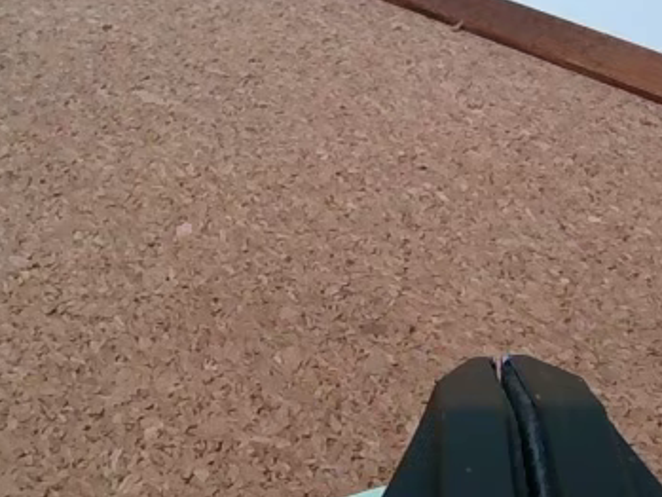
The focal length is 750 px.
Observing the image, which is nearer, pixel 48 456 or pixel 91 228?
pixel 48 456

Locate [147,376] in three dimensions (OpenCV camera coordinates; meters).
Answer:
(-0.029, 0.021, 0.121)

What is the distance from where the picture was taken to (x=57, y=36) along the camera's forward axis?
19.7 centimetres

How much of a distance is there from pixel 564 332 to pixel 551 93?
0.073 meters

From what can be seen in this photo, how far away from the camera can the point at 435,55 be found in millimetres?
186

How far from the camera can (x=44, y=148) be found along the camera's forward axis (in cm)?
16.4

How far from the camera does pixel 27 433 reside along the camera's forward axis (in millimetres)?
115

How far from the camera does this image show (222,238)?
14.3 cm

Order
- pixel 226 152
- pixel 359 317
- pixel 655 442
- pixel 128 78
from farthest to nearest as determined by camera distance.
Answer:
pixel 128 78
pixel 226 152
pixel 359 317
pixel 655 442

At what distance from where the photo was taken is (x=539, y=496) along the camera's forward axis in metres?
0.067

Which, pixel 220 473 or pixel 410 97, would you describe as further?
pixel 410 97

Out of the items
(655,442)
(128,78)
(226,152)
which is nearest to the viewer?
(655,442)

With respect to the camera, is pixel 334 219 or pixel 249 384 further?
pixel 334 219

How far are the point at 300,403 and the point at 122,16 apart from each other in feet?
0.425

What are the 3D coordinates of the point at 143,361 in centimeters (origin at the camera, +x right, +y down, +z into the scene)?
(-3.0, 1.8, 12.3)

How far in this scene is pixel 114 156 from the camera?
0.162 meters

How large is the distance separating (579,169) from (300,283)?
0.213 feet

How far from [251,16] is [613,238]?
0.113m

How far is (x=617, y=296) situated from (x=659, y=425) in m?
0.027

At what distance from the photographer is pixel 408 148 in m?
0.160

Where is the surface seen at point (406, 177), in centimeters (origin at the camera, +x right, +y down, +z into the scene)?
(1.6, -1.4, 15.3)

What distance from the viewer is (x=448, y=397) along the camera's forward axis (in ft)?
0.281

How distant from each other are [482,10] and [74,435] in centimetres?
14.6
